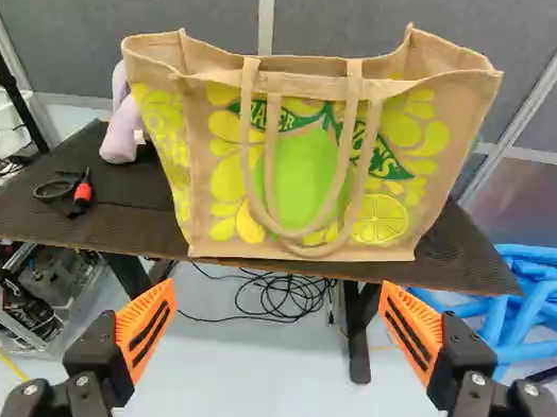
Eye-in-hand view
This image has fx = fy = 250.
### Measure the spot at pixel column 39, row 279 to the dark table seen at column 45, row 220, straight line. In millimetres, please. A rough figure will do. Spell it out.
four hundred seven millimetres

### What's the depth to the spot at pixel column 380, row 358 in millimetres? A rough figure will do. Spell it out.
eight hundred fifty-seven millimetres

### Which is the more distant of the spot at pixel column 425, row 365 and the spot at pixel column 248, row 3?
the spot at pixel column 248, row 3

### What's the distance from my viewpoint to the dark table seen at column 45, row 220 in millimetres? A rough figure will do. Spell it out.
four hundred sixty millimetres

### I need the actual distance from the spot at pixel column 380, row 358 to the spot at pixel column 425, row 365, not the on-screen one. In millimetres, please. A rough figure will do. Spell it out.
nine hundred twenty millimetres

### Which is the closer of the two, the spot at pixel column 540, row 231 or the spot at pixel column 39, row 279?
the spot at pixel column 39, row 279

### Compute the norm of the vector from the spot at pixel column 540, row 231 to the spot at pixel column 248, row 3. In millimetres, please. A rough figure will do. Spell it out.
one thousand four hundred thirty-nine millimetres

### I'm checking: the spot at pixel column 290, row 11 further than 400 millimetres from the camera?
yes

